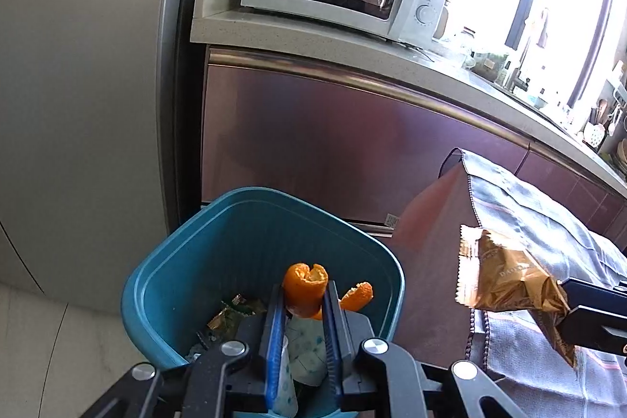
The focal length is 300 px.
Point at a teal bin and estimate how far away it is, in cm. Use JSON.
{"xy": [203, 251], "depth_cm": 27.3}
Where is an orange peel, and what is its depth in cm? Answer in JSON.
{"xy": [304, 288], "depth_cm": 10.9}
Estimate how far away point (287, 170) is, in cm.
55.7
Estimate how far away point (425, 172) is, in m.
0.57
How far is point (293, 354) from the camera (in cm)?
30.1
